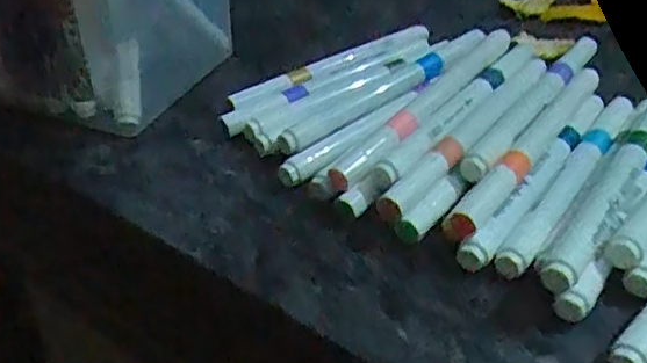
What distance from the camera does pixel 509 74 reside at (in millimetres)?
335

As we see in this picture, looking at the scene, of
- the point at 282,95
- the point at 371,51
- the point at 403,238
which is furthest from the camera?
the point at 371,51

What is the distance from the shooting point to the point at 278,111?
0.327 m

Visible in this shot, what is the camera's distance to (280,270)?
0.846 ft

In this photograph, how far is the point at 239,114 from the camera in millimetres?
323

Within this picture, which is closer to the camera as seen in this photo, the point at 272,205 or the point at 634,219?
the point at 634,219

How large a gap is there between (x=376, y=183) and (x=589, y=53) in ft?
0.511

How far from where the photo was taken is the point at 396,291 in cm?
24.1

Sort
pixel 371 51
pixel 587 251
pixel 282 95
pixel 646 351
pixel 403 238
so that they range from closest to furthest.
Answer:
pixel 646 351
pixel 587 251
pixel 403 238
pixel 282 95
pixel 371 51

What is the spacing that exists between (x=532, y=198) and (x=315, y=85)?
5.15 inches

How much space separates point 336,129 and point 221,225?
0.072m

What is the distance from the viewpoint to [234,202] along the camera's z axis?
0.921 ft

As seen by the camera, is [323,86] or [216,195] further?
[323,86]

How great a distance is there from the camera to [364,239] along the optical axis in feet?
0.873

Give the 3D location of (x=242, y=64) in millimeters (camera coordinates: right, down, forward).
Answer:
(-48, -70, 399)

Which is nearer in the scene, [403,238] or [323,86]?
[403,238]

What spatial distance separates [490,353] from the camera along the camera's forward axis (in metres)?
0.223

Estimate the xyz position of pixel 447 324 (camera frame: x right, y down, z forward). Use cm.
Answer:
(4.2, 4.9, 23.1)

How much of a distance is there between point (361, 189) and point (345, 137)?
0.035 meters

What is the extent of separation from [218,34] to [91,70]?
0.284 feet

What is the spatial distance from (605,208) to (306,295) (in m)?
0.114

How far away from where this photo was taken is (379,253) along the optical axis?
0.259 m

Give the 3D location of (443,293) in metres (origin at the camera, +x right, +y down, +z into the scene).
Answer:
(0.043, 0.040, 0.243)
